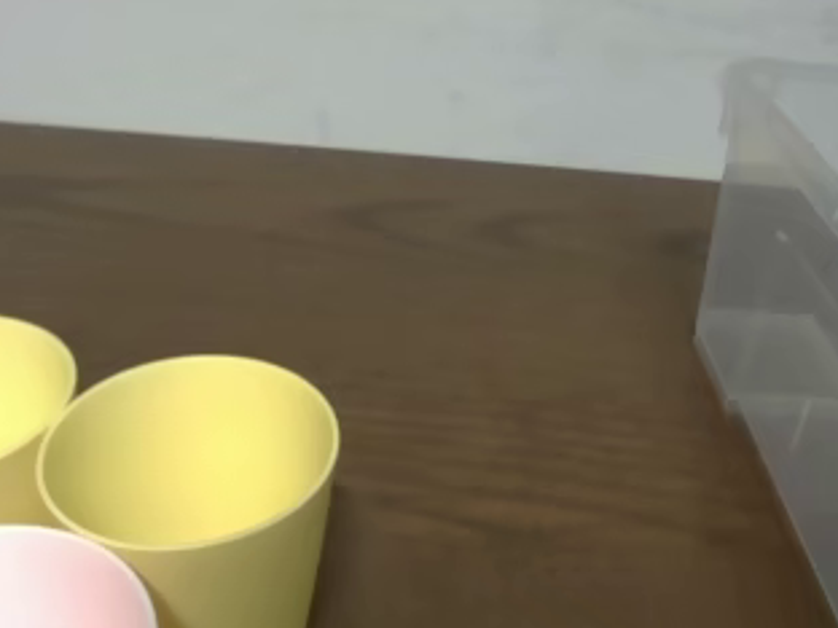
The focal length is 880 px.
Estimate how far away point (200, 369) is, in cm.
26.3
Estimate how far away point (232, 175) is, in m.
0.551
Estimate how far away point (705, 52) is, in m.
0.570
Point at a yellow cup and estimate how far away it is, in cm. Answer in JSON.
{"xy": [192, 449], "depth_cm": 27.4}
